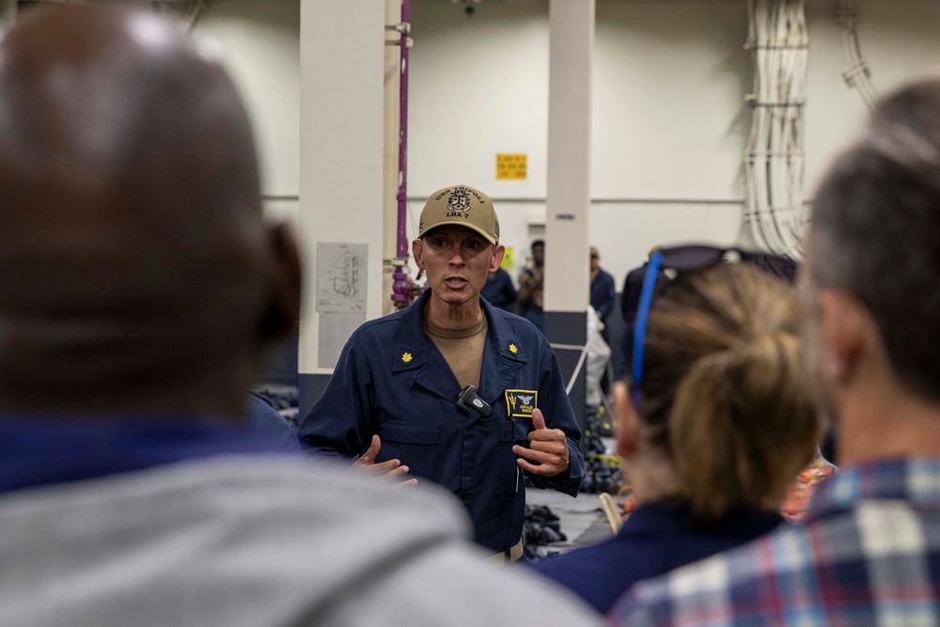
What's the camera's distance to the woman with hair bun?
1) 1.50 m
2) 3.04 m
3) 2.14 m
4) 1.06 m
1
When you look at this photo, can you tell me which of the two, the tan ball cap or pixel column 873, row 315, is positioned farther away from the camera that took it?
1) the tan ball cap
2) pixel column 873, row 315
1
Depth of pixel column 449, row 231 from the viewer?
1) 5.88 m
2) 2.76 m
2
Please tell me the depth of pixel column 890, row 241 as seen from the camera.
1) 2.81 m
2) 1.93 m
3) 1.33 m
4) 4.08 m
3
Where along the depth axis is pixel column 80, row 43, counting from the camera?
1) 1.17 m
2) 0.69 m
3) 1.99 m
1
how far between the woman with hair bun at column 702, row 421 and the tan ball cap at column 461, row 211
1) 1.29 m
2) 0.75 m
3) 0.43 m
1
